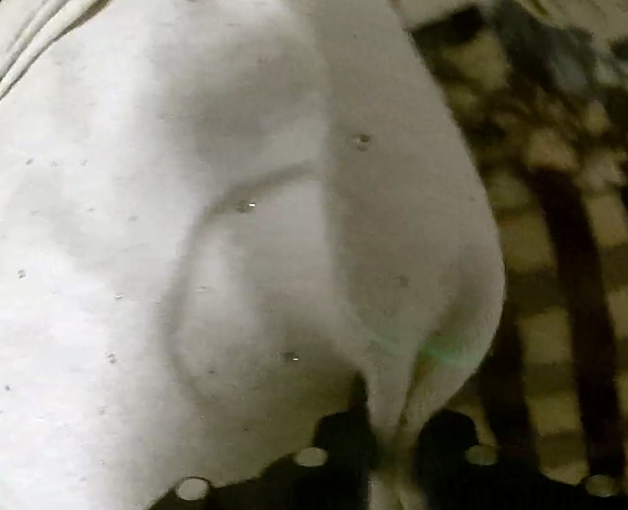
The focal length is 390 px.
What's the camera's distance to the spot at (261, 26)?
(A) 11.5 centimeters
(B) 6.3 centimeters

(A) 11.5 centimeters

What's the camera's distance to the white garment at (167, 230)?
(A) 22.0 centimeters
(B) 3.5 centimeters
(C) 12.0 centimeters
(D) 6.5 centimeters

(C) 12.0 centimeters

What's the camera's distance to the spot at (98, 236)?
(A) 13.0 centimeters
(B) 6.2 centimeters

(A) 13.0 centimeters

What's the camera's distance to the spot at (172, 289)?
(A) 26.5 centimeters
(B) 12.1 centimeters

(B) 12.1 centimeters

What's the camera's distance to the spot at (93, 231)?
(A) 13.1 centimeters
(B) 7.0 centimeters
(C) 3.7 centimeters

(A) 13.1 centimeters

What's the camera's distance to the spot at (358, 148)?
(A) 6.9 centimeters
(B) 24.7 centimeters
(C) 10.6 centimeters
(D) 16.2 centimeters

(C) 10.6 centimeters

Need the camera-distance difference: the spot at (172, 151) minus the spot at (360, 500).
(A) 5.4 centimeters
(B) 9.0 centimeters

(A) 5.4 centimeters

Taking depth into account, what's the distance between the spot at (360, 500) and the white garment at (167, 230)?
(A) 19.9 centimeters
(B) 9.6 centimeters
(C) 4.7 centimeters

(B) 9.6 centimeters

